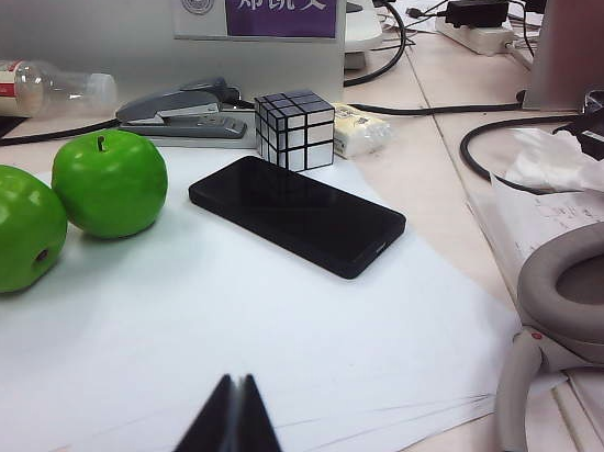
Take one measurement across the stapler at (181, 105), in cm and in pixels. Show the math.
Actual size ≈ 5.2 cm
Opposite edges: (181, 87), (181, 137)
Size in pixels = 137 - 87 = 50 px
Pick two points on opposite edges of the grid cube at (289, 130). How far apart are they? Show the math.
Actual size ≈ 7.4 cm
Opposite edges: (256, 130), (333, 130)
Size in pixels = 333 - 256 = 77 px
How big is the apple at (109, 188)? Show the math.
Actual size ≈ 7.9 cm
Opposite edges: (109, 130), (109, 237)
Size in pixels = 237 - 130 = 107 px
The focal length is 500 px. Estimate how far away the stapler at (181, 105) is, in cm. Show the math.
Distance = focal length × actual size / size in pixels = 500 × 5.2 / 50 = 52.0 cm
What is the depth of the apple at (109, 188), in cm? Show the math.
Distance = focal length × actual size / size in pixels = 500 × 7.9 / 107 = 36.9 cm
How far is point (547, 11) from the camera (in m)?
0.52
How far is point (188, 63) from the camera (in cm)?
57.8
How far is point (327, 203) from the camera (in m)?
0.39
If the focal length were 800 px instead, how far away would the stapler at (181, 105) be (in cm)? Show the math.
Distance = focal length × actual size / size in pixels = 800 × 5.2 / 50 = 83.2 cm
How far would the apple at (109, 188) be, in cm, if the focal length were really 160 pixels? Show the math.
Distance = focal length × actual size / size in pixels = 160 × 7.9 / 107 = 11.8 cm
